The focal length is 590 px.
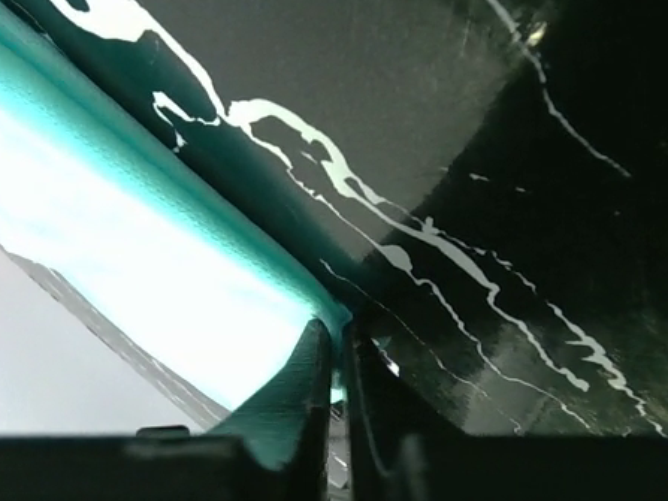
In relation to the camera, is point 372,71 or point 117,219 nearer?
point 372,71

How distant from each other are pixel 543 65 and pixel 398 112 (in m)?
0.024

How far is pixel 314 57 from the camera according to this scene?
84mm

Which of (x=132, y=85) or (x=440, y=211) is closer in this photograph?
(x=440, y=211)

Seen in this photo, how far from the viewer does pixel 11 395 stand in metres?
0.747

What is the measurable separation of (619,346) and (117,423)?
2.598 ft

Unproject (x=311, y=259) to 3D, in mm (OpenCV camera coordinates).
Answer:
(-5, 2, 136)

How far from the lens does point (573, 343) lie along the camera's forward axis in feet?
0.307

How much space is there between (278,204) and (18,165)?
104 millimetres

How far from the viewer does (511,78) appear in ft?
0.214

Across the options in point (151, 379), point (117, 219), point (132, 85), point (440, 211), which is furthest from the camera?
point (151, 379)

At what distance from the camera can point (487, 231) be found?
3.44 inches

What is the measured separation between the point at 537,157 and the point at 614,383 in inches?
1.78

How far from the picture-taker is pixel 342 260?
126mm

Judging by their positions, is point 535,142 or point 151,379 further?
point 151,379

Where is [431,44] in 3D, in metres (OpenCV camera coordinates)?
(0.011, -0.024, 0.069)

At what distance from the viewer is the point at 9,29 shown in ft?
0.457

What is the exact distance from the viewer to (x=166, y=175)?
140 mm

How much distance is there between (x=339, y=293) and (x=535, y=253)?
6.3cm

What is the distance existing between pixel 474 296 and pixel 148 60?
0.078 metres

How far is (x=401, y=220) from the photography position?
0.100 meters

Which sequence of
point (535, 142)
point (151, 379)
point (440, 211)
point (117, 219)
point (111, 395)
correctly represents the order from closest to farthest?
point (535, 142) → point (440, 211) → point (117, 219) → point (151, 379) → point (111, 395)

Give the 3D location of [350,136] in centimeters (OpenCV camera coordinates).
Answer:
(0.3, -1.8, 9.2)
